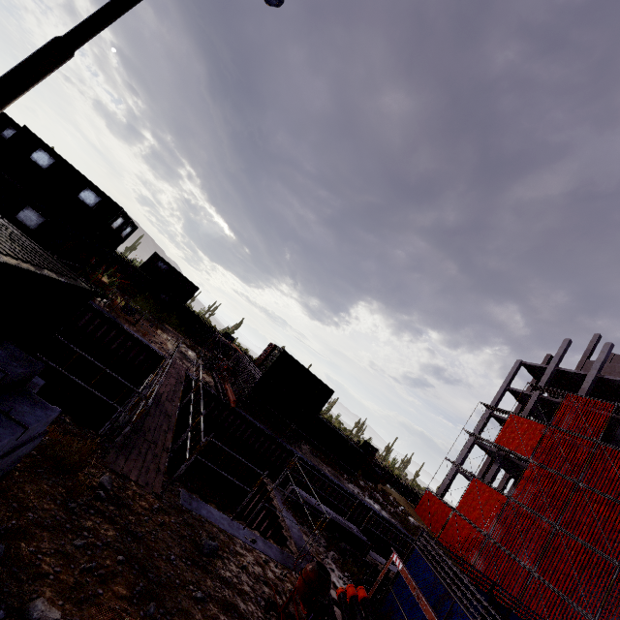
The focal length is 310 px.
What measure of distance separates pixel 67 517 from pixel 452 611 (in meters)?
7.09

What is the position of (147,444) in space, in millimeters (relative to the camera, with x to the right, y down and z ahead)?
(-4228, 3496, 8078)

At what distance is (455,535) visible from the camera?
30.0m

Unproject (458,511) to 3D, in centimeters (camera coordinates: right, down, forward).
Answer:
(1495, 2031, 3117)

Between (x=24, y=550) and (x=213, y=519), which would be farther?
(x=213, y=519)

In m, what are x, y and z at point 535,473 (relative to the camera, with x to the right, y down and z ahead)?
(20.75, 15.04, 28.56)

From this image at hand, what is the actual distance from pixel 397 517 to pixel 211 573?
84.8 ft

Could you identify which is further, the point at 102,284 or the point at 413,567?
the point at 102,284

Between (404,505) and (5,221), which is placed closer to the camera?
(5,221)

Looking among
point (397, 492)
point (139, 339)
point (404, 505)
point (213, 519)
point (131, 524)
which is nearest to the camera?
point (131, 524)

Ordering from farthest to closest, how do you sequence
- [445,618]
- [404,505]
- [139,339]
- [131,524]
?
[404,505]
[139,339]
[445,618]
[131,524]

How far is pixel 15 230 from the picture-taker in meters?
5.69

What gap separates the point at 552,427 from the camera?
30031mm

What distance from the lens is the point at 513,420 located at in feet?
109

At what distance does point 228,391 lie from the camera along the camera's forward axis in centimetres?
2128

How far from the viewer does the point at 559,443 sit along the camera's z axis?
30.5 meters

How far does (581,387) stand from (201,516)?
132 ft

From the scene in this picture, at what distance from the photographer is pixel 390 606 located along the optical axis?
7398mm

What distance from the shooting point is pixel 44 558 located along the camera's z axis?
152 inches

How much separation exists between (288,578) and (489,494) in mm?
31424

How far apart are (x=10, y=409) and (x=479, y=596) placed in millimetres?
8165

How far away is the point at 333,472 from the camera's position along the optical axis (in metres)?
24.5

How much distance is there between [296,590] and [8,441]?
551 centimetres
